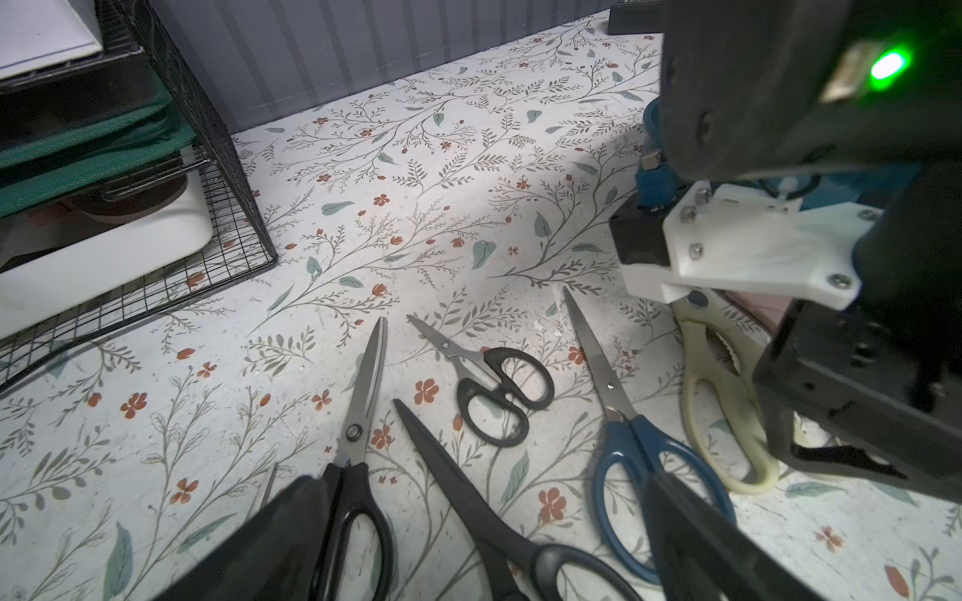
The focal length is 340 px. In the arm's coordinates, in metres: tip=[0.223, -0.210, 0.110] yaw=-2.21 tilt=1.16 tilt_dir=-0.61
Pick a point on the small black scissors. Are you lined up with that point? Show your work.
Small black scissors: pixel (489, 359)
Going straight down, the gripper lands at: (494, 535)
Offset right in the picture ≈ -0.001 m
Offset up in the picture ≈ 0.093 m
Picture right, in the arm's axes = (cos(yaw), sin(yaw)) = (cos(-2.21), sin(-2.21)) = (-0.597, -0.803)
Picture up, in the arm's axes = (-sin(yaw), cos(yaw)) = (0.803, -0.597)
Move = offset right * picture right + offset up * picture up = -0.001 * (-0.597, -0.803) + 0.093 * (0.803, -0.597) = (0.075, -0.055) m
Target = tip + move = (0.223, -0.210) + (0.075, -0.055) = (0.298, -0.265) m
Distance to move = sqrt(0.075^2 + (-0.055)^2) = 0.093 m
Lined up (within 0.02 m)? 0.093 >= 0.02, so no
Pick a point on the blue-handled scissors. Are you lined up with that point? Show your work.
Blue-handled scissors: pixel (636, 443)
Going straight down, the gripper lands at: (494, 535)
Offset right in the picture ≈ 0.080 m
Offset up in the picture ≈ 0.038 m
Picture right, in the arm's axes = (cos(yaw), sin(yaw)) = (cos(-2.21), sin(-2.21)) = (-0.597, -0.803)
Picture up, in the arm's axes = (-sin(yaw), cos(yaw)) = (0.803, -0.597)
Move = offset right * picture right + offset up * picture up = 0.080 * (-0.597, -0.803) + 0.038 * (0.803, -0.597) = (-0.017, -0.087) m
Target = tip + move = (0.223, -0.210) + (-0.017, -0.087) = (0.206, -0.297) m
Distance to move = sqrt((-0.017)^2 + (-0.087)^2) = 0.089 m
Lined up (within 0.02 m)? 0.089 >= 0.02, so no
